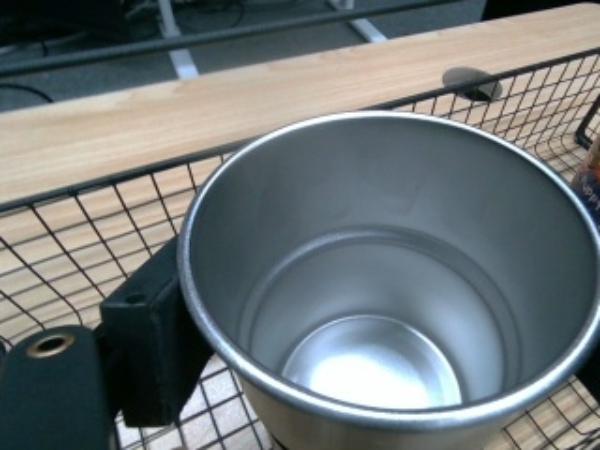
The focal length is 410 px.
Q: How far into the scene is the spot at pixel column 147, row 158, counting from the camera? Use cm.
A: ~26.2 cm.
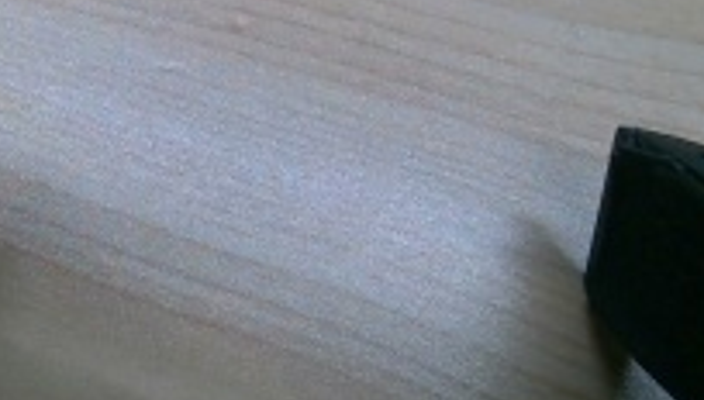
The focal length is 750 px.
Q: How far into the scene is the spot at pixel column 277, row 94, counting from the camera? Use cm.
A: ~11.2 cm.
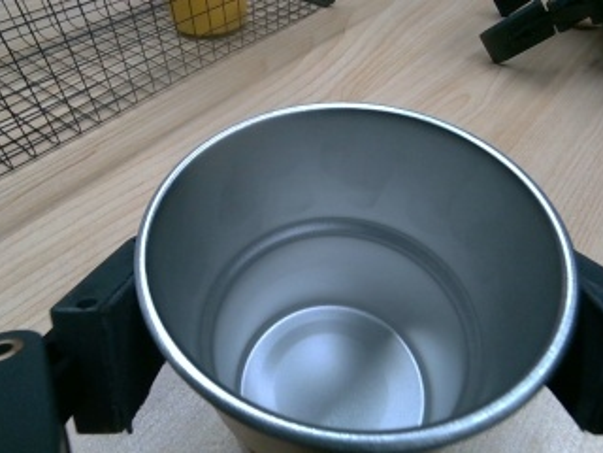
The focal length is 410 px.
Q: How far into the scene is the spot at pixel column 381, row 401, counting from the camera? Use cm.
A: ~11.0 cm.
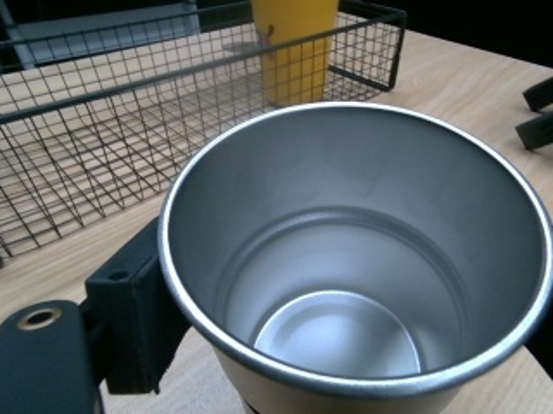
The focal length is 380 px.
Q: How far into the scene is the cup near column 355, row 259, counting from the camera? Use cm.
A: ~11.8 cm.
